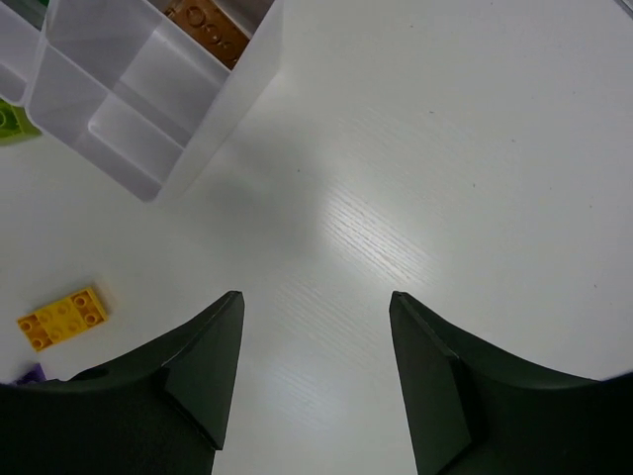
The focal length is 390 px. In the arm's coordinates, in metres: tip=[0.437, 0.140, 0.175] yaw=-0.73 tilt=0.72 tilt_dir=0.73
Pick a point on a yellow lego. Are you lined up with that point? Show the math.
Yellow lego: pixel (60, 321)
Going straight down, the gripper lands at: (298, 237)
Error right in the image ~ -0.194 m
Error up in the image ~ -0.064 m
Image right, in the arm's axes = (cos(yaw), sin(yaw)) = (cos(-0.73), sin(-0.73)) = (0.745, -0.667)
Image up, in the arm's axes = (-sin(yaw), cos(yaw)) = (0.667, 0.745)
Move = error right * image right + error up * image up = -0.194 * (0.745, -0.667) + (-0.064) * (0.667, 0.745) = (-0.187, 0.082) m
New position = tip + move = (0.437, 0.140) + (-0.187, 0.082) = (0.250, 0.222) m
Distance to move = sqrt((-0.187)**2 + 0.082**2) = 0.204 m
Lined up (within 0.02 m)? 0.204 >= 0.02, so no
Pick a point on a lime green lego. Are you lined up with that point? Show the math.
Lime green lego: pixel (16, 129)
Going straight down, the gripper lands at: (298, 237)
Error right in the image ~ -0.208 m
Error up in the image ~ 0.087 m
Image right, in the arm's axes = (cos(yaw), sin(yaw)) = (cos(-0.73), sin(-0.73)) = (0.745, -0.667)
Image up, in the arm's axes = (-sin(yaw), cos(yaw)) = (0.667, 0.745)
Move = error right * image right + error up * image up = -0.208 * (0.745, -0.667) + 0.087 * (0.667, 0.745) = (-0.097, 0.204) m
New position = tip + move = (0.437, 0.140) + (-0.097, 0.204) = (0.340, 0.344) m
Distance to move = sqrt((-0.097)**2 + 0.204**2) = 0.226 m
Lined up (within 0.02 m)? 0.226 >= 0.02, so no
